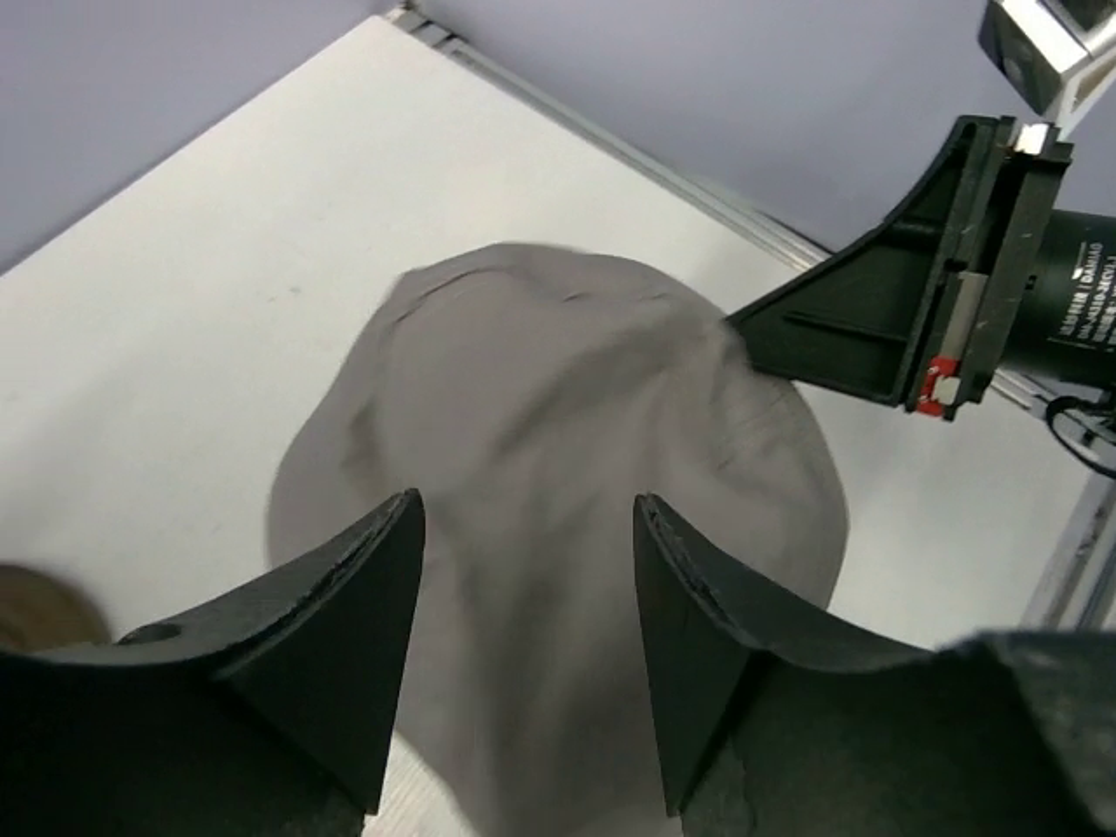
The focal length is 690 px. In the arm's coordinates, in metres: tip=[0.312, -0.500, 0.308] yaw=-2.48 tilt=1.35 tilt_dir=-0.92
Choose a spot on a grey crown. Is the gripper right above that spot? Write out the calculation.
Grey crown: at (558, 401)
Spot straight below the gripper: (528, 559)
Gap right in the picture ≈ 0.007 m
Gap up in the picture ≈ 0.043 m
Picture right, in the arm's axes = (cos(yaw), sin(yaw)) = (cos(-2.48), sin(-2.48)) = (-0.789, -0.614)
Picture up, in the arm's axes = (-sin(yaw), cos(yaw)) = (0.614, -0.789)
Move = gap right × picture right + gap up × picture up = 0.007 × (-0.789, -0.614) + 0.043 × (0.614, -0.789) = (0.021, -0.038) m
New position = tip + move = (0.312, -0.500) + (0.021, -0.038) = (0.333, -0.538) m
Length of the move = √(0.021² + (-0.038)²) = 0.043 m
Lined up (within 0.02 m)? 0.043 ≥ 0.02, so no
